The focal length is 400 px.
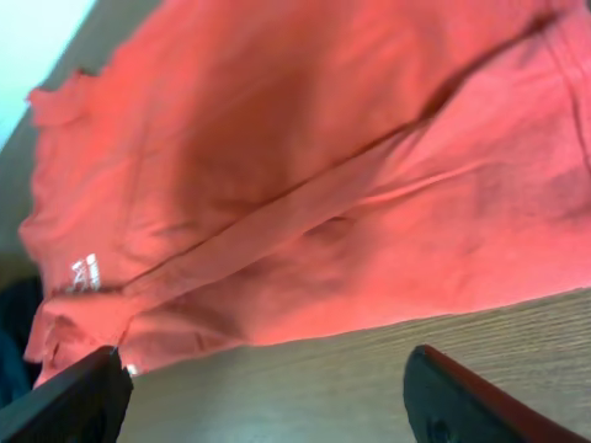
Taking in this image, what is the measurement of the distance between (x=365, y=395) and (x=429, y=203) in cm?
13.4

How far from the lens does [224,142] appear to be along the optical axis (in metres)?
0.350

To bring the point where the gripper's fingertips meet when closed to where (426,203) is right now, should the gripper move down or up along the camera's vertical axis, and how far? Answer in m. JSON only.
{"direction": "up", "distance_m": 0.045}

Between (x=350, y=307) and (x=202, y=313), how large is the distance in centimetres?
15.2

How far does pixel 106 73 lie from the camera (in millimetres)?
467

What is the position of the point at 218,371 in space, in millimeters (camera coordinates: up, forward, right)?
(-133, 351, -69)

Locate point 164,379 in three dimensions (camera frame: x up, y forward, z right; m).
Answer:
(-0.161, 0.397, -0.134)

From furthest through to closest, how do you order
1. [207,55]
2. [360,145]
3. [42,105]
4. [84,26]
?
[42,105]
[84,26]
[207,55]
[360,145]

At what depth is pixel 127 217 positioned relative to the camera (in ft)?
1.438

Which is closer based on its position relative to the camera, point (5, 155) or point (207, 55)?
point (207, 55)

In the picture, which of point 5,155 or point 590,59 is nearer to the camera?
point 590,59

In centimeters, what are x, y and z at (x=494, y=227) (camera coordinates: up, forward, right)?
(-0.3, 22.8, 10.9)

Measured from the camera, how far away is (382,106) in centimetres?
26.6

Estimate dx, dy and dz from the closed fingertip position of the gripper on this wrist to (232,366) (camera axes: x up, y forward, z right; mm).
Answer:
(-91, 248, -47)

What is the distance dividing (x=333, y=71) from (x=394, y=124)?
64 millimetres

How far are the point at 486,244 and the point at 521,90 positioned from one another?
3.32 inches

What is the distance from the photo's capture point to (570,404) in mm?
209

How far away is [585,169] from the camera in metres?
0.206

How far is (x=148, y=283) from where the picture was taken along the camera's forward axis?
413 millimetres

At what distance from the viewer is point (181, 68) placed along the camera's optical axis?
386 mm

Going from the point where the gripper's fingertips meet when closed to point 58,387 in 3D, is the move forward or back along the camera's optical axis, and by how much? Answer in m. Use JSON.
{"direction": "back", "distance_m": 0.027}

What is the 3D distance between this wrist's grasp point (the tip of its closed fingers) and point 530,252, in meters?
0.181

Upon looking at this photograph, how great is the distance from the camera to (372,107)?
0.270 meters

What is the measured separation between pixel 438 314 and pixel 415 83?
0.142 metres

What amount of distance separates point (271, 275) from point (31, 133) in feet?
1.721

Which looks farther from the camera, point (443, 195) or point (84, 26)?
point (84, 26)

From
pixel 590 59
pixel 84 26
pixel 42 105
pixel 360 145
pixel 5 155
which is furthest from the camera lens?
pixel 5 155
